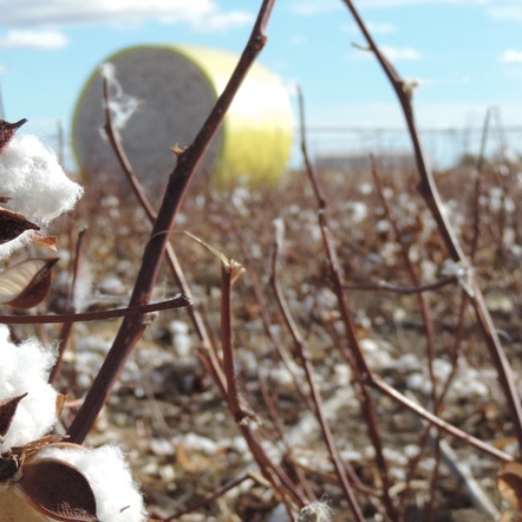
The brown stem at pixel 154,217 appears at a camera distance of 92.7 centimeters.
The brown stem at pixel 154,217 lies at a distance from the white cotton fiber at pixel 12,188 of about 30.9 centimeters.
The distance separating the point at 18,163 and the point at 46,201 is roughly 2.1 centimeters.
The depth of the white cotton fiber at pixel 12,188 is 62.1 centimeters.
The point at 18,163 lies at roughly 62.4 centimeters from the camera.
